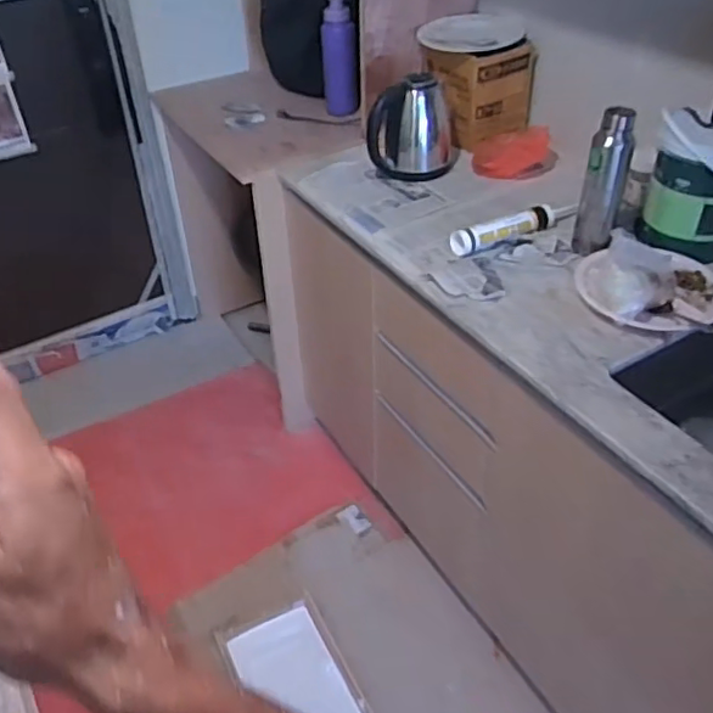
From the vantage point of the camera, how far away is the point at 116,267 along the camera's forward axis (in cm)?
236.6

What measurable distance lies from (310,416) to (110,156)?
3.456 ft

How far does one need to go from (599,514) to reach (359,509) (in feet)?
3.111

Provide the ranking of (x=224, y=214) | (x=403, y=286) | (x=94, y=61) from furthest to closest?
(x=224, y=214) → (x=94, y=61) → (x=403, y=286)

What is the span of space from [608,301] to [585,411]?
0.231m

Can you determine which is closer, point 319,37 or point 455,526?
point 455,526

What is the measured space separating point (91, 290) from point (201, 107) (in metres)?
0.730

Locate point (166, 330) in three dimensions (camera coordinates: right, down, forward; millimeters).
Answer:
(-727, -101, 2581)

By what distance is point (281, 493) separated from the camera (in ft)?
7.098

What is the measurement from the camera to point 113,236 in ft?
7.560

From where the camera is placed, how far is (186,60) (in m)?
2.101

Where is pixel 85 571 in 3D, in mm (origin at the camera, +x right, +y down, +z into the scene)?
(-110, 87, 279)

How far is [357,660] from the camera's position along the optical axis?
1.769 meters

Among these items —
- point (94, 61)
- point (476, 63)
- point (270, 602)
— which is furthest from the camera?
point (94, 61)

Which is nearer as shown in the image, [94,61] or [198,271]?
[94,61]

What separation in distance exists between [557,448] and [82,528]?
100.0cm

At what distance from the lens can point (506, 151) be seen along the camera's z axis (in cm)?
159.0

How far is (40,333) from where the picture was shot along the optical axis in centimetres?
232.2

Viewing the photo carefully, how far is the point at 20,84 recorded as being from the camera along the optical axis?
188.5 centimetres

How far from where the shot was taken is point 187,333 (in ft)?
8.487

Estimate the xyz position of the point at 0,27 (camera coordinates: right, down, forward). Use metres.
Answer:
(-0.964, -0.889, 1.788)

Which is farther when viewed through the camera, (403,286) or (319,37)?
(319,37)

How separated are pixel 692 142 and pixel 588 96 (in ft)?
1.321
